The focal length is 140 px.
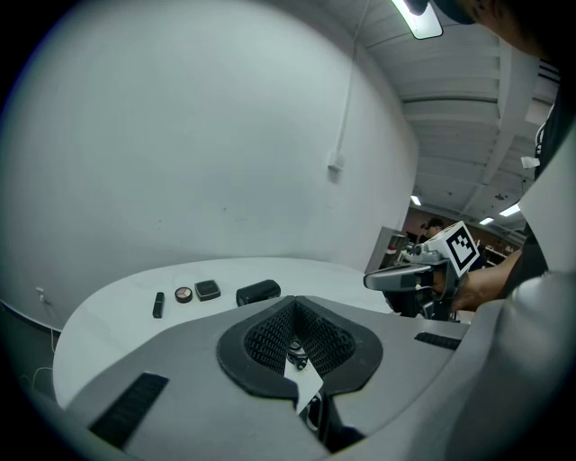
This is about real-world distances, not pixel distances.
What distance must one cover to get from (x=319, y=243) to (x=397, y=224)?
1601 mm

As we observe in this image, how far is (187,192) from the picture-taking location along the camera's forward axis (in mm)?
419

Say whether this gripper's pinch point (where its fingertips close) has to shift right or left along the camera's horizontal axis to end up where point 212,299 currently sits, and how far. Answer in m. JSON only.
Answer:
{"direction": "left", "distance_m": 0.229}

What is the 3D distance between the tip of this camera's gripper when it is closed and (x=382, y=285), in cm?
14.6

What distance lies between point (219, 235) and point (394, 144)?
172.8cm

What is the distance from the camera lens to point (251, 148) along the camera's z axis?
489 mm

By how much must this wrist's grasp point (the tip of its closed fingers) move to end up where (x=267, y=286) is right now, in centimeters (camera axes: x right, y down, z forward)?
(-7.0, 10.6, 25.4)

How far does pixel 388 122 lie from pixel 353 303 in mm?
1541

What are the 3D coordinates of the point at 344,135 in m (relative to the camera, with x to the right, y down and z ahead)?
(0.336, -0.586, 0.703)

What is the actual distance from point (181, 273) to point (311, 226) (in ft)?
2.179

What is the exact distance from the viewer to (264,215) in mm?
611

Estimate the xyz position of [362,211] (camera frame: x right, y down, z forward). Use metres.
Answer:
(0.594, -0.159, 1.029)

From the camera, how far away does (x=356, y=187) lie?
905 millimetres

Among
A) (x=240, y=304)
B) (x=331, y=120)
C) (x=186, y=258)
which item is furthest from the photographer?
(x=331, y=120)

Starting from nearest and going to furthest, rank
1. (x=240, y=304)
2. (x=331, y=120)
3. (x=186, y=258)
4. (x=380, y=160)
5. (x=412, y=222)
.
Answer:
(x=240, y=304) < (x=186, y=258) < (x=331, y=120) < (x=380, y=160) < (x=412, y=222)

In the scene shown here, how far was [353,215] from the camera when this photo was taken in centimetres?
97.8

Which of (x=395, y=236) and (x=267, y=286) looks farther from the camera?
(x=395, y=236)

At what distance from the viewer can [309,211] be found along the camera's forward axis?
2.429 feet

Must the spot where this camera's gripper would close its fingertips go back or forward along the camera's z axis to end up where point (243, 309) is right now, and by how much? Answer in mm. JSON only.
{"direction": "back", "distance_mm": 27}

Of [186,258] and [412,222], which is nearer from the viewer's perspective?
[186,258]

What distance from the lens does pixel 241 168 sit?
0.497 m

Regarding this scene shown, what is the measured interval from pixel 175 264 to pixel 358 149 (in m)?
1.231

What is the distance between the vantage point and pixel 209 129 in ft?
1.262

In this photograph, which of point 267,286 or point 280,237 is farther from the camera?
point 280,237

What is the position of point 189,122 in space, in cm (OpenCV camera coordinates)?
(-35.6, -38.4, 34.0)

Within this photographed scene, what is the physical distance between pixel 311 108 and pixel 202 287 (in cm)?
89.6

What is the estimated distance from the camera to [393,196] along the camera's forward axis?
4.351 feet
